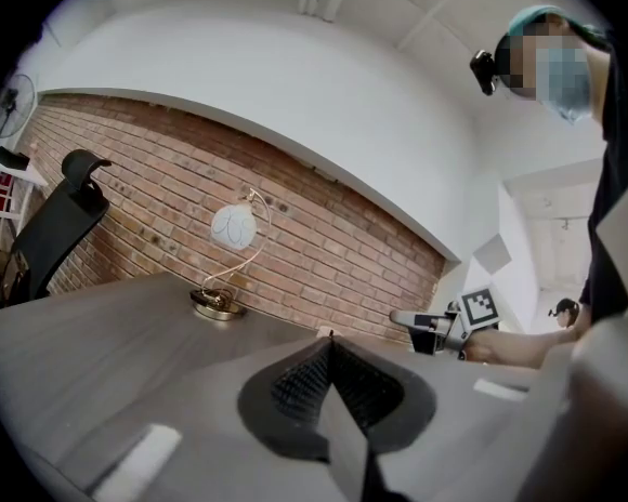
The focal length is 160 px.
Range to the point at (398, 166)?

Roughly 68.4 cm.

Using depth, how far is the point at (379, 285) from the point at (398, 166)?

approx 60.7 cm

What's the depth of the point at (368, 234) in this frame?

78.4 cm, roughly.

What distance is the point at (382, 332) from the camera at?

79.6 cm.

